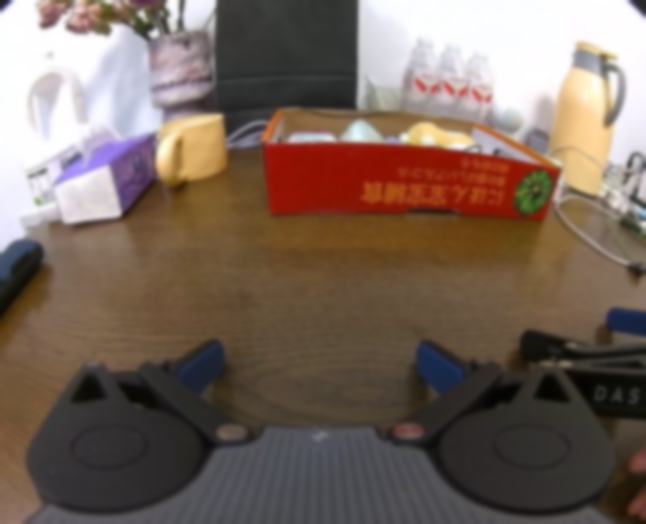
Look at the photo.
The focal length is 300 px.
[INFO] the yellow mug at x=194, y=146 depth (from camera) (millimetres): 336
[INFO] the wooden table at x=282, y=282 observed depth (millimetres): 206
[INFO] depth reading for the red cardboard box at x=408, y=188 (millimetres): 264
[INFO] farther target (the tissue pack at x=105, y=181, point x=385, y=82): point x=385, y=82
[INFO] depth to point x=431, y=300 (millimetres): 192
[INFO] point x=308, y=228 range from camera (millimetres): 261
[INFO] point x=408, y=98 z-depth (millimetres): 515
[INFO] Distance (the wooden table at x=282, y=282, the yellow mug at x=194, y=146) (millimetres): 250
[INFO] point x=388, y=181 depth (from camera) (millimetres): 258
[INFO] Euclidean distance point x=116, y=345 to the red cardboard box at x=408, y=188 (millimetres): 266
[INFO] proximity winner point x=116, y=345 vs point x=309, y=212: point x=116, y=345
